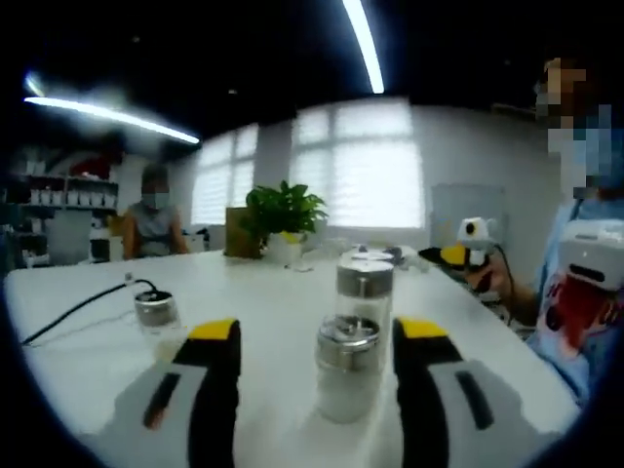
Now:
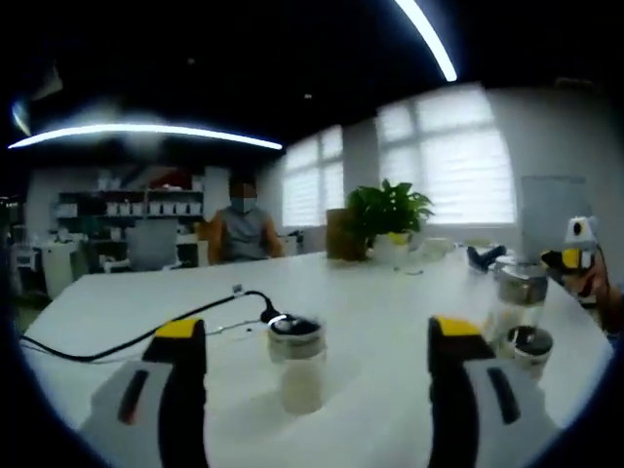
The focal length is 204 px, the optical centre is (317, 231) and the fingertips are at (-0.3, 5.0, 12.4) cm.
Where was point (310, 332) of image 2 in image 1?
[163, 301]
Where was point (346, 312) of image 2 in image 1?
[234, 306]
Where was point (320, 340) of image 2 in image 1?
[171, 309]
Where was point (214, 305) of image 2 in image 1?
[110, 290]
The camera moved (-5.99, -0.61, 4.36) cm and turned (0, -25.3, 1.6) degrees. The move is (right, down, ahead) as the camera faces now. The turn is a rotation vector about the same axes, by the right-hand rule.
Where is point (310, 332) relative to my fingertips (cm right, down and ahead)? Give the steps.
In image 1: (163, 301)
Lens distortion: too large to triangulate
Depth by eye ≈ 13.1 cm
Right of the camera ≈ -0.5 cm
Down from the camera ≈ 7.2 cm
From the fingertips = (right, down, depth) - fingertips = (-0.5, 7.2, 13.1) - (-0.3, 5.0, 12.4) = (-0.2, 2.2, 0.7) cm
If I closed now, would that point be between the fingertips? no
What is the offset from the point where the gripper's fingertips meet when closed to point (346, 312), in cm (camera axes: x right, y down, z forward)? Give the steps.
In image 1: (234, 306)
Lens distortion: too large to triangulate
Depth by eye ≈ 36.4 cm
Right of the camera ≈ 5.5 cm
Down from the camera ≈ 15.5 cm
From the fingertips = (right, down, depth) - fingertips = (5.5, 15.5, 36.4) - (-0.3, 5.0, 12.4) = (5.8, 10.5, 24.0) cm
If I closed now, would that point be between the fingertips? no
